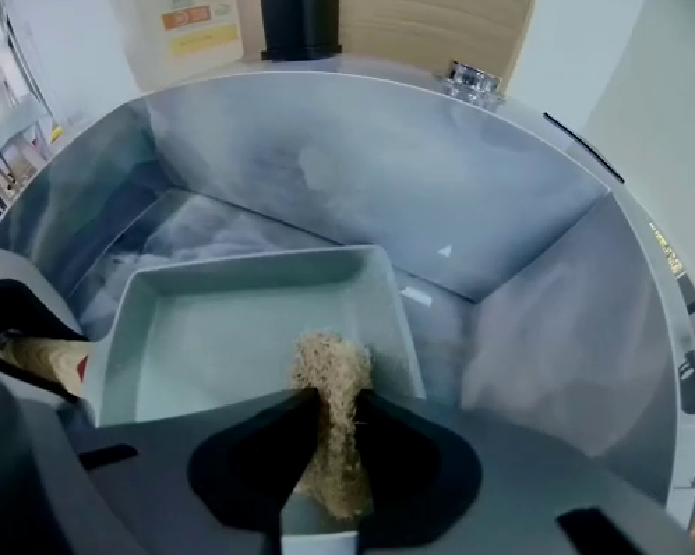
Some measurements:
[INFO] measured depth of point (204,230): 19.8 centimeters
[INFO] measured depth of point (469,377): 12.8 centimeters
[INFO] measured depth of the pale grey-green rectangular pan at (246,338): 13.9 centimeters
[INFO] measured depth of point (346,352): 10.0 centimeters
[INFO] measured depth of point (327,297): 15.9 centimeters
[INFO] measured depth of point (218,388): 11.8 centimeters
